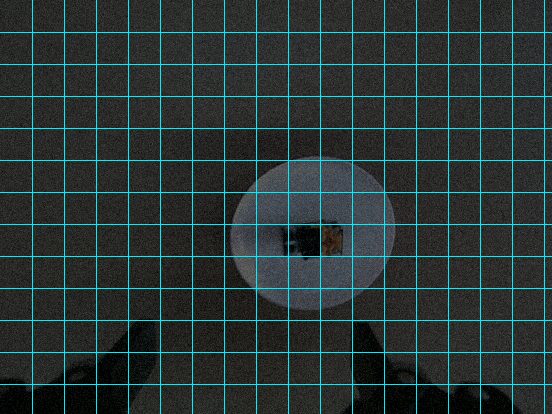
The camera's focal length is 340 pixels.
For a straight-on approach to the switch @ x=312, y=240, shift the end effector five centimetres to the right and zero centimetres up.
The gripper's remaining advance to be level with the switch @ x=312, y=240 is twenty centimetres.
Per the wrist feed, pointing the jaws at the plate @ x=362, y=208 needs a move up.
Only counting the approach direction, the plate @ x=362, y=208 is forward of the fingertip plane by twenty-two centimetres.
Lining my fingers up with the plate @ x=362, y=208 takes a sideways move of eleven centimetres to the right.
